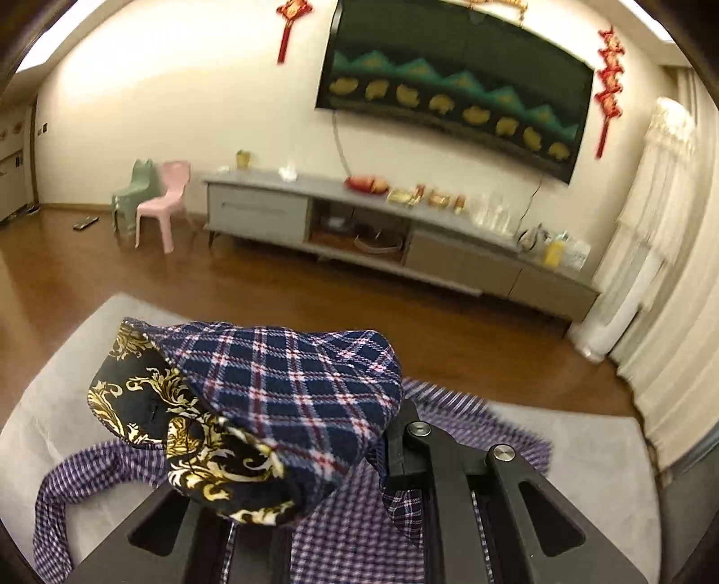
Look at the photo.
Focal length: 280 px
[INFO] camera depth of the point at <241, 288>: 1.26 meters.
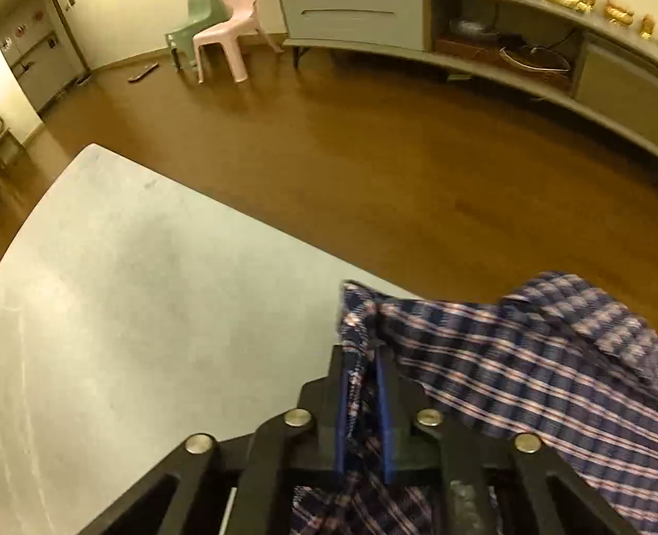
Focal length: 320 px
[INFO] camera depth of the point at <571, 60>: 0.64 meters.
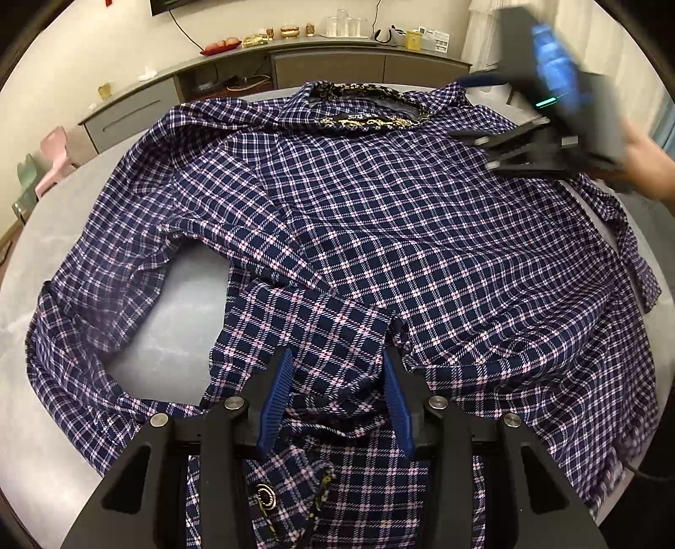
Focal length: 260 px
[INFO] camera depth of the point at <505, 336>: 0.14 meters.
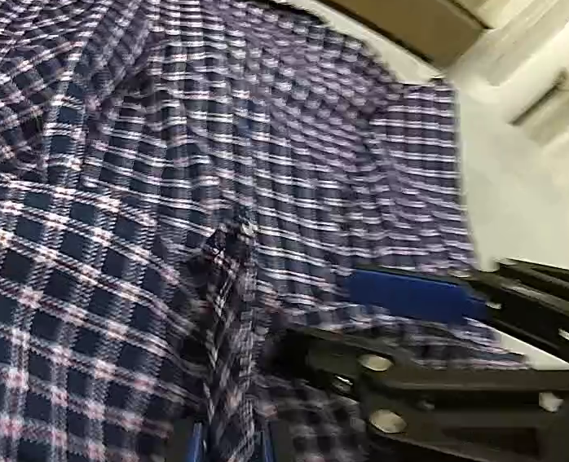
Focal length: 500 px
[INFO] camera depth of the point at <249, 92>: 0.26 meters.
